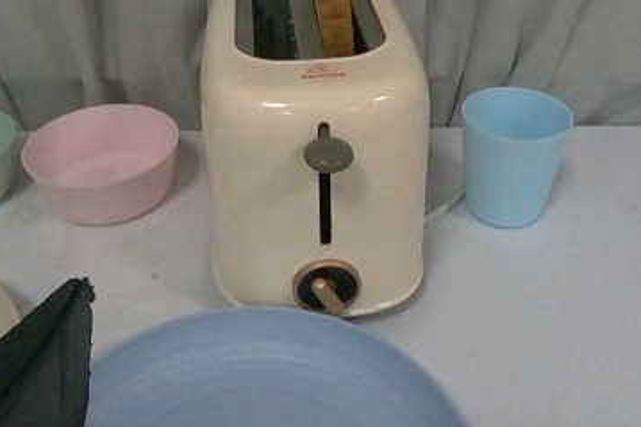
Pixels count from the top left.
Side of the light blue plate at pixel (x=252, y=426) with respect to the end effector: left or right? Left for the light blue plate at pixel (x=252, y=426).
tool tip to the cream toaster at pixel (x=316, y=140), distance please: Close to 25.4 cm.
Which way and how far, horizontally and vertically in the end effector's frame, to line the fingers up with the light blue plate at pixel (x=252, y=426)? The gripper should go 3.1 cm to the left and 25.3 cm down.
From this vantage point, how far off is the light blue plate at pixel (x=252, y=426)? About 37.1 cm from the camera.
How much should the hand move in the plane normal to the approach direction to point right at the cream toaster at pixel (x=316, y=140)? The in-plane displacement from the gripper axis to the cream toaster at pixel (x=316, y=140) amounts to 0.2 cm to the right and 11.5 cm down.
